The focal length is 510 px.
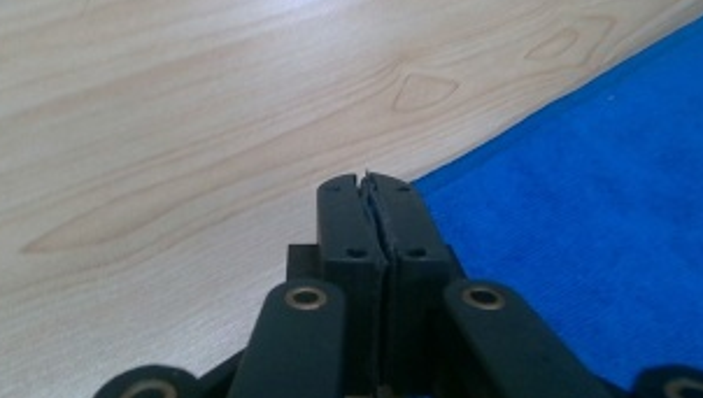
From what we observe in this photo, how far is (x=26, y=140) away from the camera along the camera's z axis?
146 mm

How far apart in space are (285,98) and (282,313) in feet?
0.390

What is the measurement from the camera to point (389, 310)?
0.273ft

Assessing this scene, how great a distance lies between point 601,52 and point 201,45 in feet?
0.558

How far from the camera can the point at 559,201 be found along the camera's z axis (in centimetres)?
17.9

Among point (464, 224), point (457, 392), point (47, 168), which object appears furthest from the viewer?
point (464, 224)

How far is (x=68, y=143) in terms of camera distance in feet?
0.487

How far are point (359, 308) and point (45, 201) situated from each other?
0.107 meters

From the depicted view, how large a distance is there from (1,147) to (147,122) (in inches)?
1.71

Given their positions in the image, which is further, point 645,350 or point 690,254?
point 690,254

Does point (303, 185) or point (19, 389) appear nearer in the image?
point (19, 389)

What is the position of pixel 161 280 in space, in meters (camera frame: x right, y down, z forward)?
(-0.052, 0.022, 0.135)

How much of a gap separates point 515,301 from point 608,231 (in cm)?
12.1

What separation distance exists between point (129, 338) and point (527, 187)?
13.5 centimetres

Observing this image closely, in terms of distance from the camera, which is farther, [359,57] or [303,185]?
[359,57]

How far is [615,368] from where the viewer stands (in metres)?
0.143

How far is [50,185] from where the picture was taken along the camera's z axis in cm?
14.1

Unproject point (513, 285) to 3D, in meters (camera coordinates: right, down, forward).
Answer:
(0.048, 0.026, 0.156)

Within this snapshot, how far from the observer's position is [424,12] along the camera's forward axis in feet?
0.706

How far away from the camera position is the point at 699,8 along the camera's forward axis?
0.261m

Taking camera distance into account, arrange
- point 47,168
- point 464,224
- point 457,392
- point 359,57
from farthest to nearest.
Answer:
1. point 359,57
2. point 464,224
3. point 47,168
4. point 457,392

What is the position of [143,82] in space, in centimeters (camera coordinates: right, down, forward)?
(-7.1, -4.0, 16.6)

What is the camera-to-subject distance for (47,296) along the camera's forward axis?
12.6 cm
